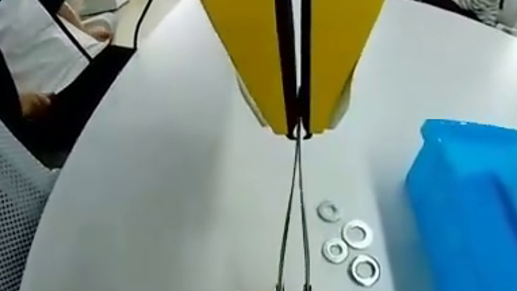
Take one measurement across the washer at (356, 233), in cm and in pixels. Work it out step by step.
Physical span ≈ 2.0 cm
Edge pixels: (346, 223), (369, 246)
Span in pixels = √((369 − 346)² + (246 − 223)²) = 33 px
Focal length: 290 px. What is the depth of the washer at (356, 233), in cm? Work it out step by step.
Distance from the camera = focal length × physical span / span in pixels = 290 × 2.0 / 33 = 17.6 cm
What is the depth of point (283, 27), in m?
0.066
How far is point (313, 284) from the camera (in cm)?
14.9
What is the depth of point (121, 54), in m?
0.660
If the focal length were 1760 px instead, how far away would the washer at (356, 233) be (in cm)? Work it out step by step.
Distance from the camera = focal length × physical span / span in pixels = 1760 × 2.0 / 33 = 106.7 cm
